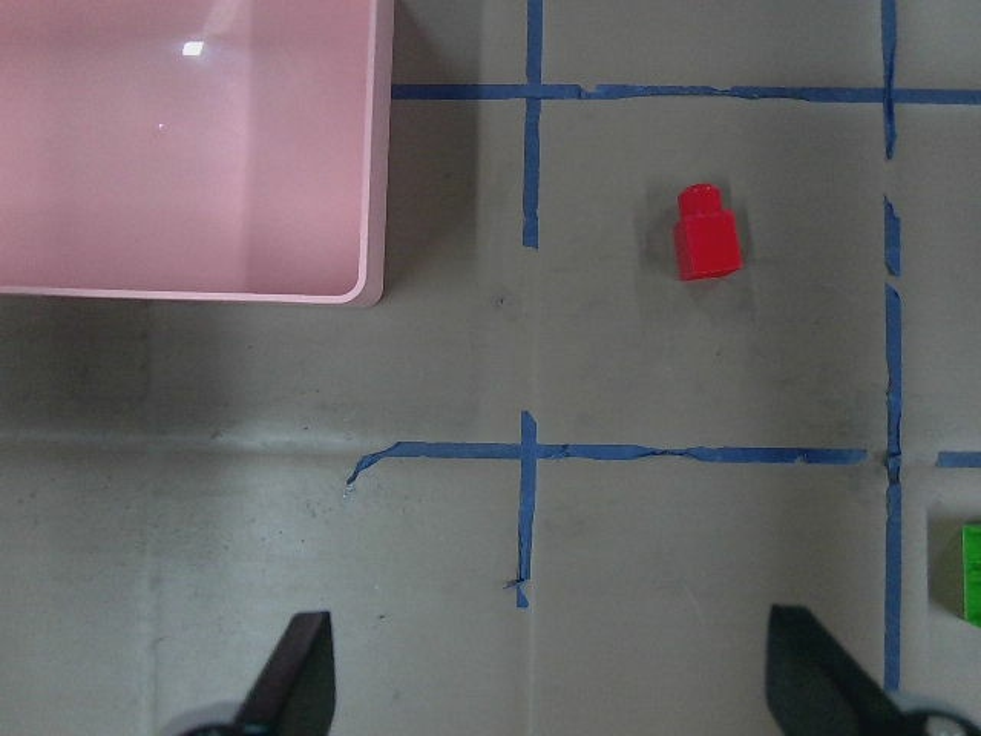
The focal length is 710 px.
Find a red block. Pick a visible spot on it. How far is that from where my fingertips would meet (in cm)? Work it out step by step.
Where the fingertips would meet: pixel (546, 624), depth ~ 16.0 cm
Red block: pixel (707, 238), depth ~ 43.8 cm
Ahead = object depth - fingertip depth = 43.8 - 16.0 = 27.8 cm
Right of the fingertips ~ 11.9 cm
Down from the fingertips ~ -13.7 cm
Distance = sqrt(ahead**2 + right**2 + down**2) = sqrt(27.8**2 + 11.9**2 + (-13.7)**2) = 33.2 cm
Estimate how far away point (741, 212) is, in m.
0.469
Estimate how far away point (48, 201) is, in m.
0.475
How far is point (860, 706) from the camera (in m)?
0.110
